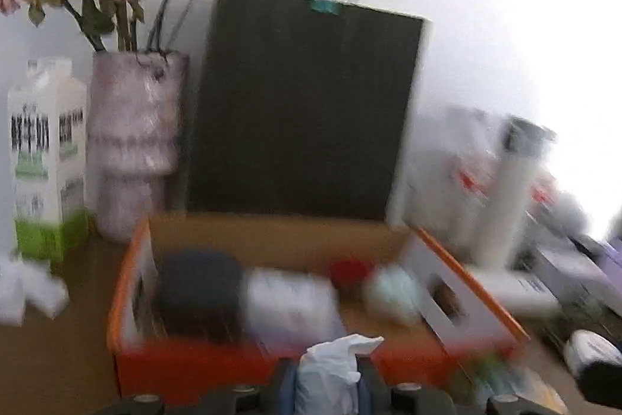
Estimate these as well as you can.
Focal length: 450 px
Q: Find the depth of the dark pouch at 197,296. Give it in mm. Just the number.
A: 372
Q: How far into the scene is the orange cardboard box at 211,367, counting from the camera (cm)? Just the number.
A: 28.5
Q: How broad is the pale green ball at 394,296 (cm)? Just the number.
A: 5.9
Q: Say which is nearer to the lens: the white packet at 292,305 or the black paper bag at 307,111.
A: white packet
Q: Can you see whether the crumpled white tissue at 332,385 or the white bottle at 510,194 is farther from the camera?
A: white bottle
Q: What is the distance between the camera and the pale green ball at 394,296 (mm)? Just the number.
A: 449
